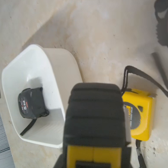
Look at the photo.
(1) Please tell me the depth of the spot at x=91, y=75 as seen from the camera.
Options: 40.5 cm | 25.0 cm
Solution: 25.0 cm
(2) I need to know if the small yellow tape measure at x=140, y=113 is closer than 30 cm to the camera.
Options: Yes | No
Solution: Yes
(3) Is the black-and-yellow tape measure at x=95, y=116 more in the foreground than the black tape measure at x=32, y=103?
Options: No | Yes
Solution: Yes
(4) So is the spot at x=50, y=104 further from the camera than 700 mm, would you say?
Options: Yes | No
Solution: No
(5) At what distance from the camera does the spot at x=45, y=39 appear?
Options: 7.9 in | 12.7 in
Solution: 12.7 in
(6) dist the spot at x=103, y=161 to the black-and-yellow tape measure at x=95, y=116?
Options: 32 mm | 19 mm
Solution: 19 mm
